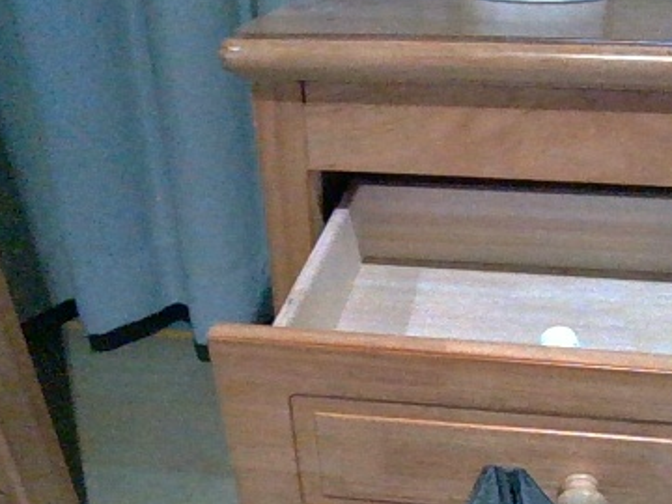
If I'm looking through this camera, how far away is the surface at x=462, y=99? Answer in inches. approximately 19.0in
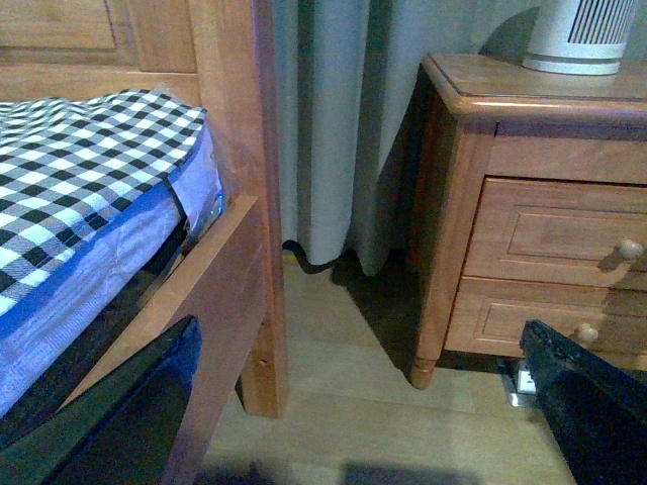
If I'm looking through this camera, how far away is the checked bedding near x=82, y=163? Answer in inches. approximately 10.2in
